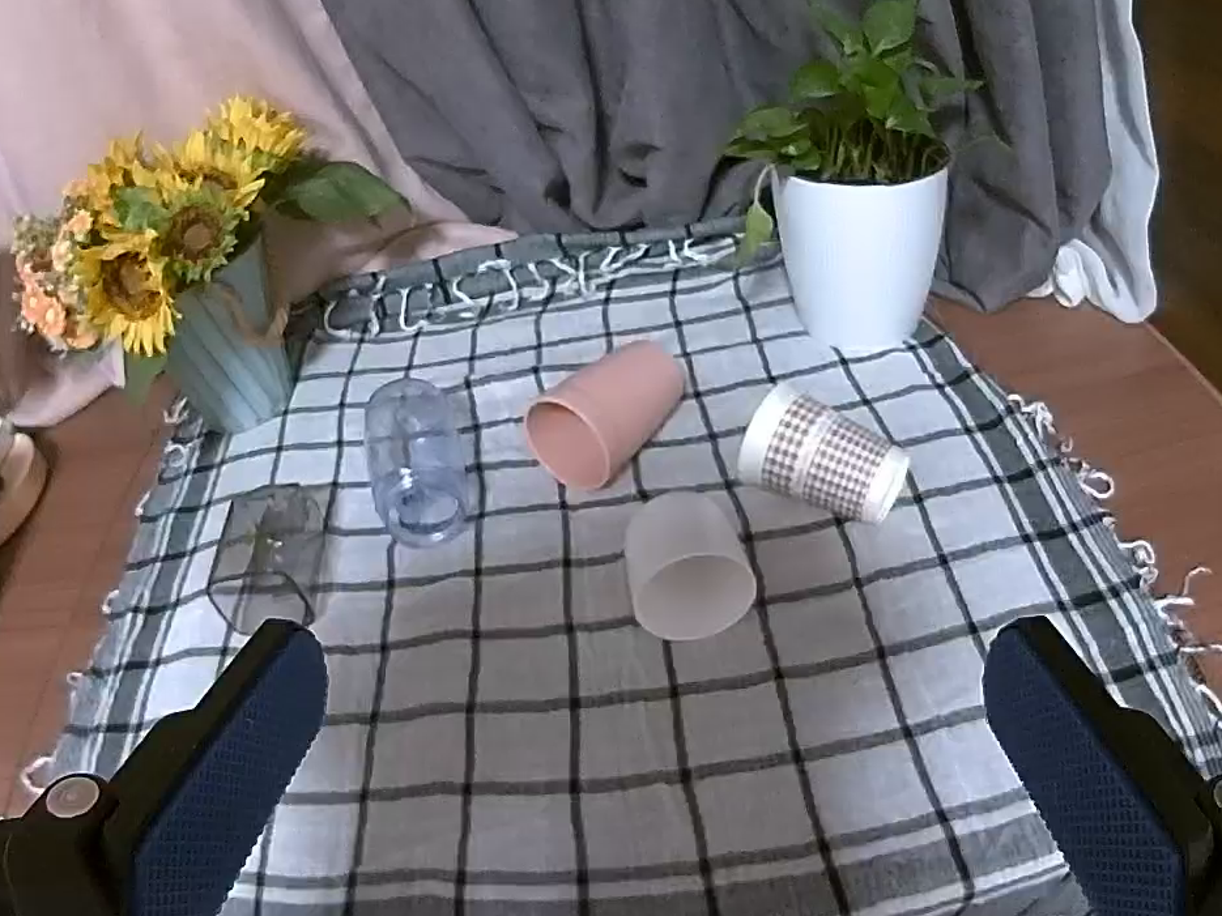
If a cloth is pulled across the picture starting from the left edge, which gets covered first: the pink cup at (609, 407) or the patterned paper cup at (797, 447)?
=> the pink cup
Horizontally in the camera view, the space between the pink cup at (609, 407) and the patterned paper cup at (797, 447) lies on which side of the patterned paper cup at (797, 447), right or left?
=> left
